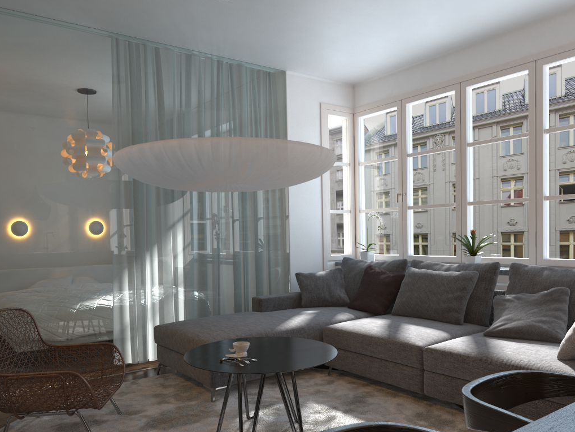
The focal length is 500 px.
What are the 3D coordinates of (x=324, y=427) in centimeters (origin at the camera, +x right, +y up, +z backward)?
(21, -121, -279)

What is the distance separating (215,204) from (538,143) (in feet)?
9.14

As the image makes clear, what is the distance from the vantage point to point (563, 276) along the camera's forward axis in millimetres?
3283

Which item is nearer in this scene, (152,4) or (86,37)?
(152,4)

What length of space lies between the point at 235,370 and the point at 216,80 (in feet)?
10.2

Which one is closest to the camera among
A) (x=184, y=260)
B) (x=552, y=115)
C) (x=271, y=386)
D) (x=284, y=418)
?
(x=284, y=418)

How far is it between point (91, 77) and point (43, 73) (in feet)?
1.15

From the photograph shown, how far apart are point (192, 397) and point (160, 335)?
703 millimetres

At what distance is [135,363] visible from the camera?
4.12 metres

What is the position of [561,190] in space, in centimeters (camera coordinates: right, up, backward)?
(2993, 277, -5494)

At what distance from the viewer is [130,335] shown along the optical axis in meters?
4.11

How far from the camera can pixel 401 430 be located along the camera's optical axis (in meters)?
1.13

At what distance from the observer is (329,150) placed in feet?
10.2

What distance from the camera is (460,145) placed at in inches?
183

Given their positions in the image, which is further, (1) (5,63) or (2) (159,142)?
(1) (5,63)

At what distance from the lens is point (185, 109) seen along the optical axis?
4.52 m

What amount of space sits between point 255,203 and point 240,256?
543mm

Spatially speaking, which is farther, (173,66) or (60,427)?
(173,66)

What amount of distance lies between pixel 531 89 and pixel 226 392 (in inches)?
133

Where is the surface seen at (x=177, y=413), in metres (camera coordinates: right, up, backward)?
(-0.69, -1.24, -3.07)

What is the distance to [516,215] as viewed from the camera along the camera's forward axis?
5844 centimetres

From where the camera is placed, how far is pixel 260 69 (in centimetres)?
503

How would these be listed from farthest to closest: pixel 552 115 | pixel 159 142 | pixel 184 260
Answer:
1. pixel 552 115
2. pixel 184 260
3. pixel 159 142
